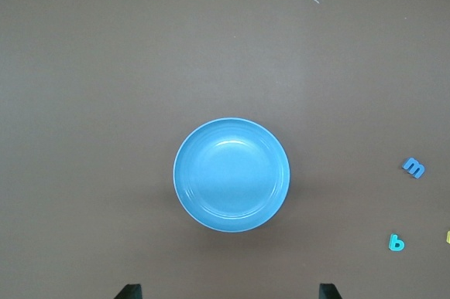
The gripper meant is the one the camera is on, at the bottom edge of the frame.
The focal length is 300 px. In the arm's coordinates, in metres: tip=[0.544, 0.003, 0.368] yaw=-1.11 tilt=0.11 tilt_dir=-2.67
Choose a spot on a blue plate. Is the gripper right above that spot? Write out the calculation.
Blue plate: at (231, 165)
Going straight down, the gripper lands at: (243, 171)
Gap right in the picture: about -0.023 m
Gap up in the picture: about 0.010 m
Picture right, in the arm's axes = (cos(yaw), sin(yaw)) = (cos(-1.11), sin(-1.11)) = (0.445, -0.896)
Picture up, in the arm's axes = (-sin(yaw), cos(yaw)) = (0.896, 0.445)
Move = gap right * picture right + gap up * picture up = -0.023 * (0.445, -0.896) + 0.010 * (0.896, 0.445) = (-0.001, 0.025) m
Goal = tip + move = (0.544, 0.003) + (-0.001, 0.025) = (0.543, 0.028) m
Distance to move = sqrt((-0.001)^2 + 0.025^2) = 0.025 m
Lined up (within 0.02 m)? 0.025 >= 0.02, so no
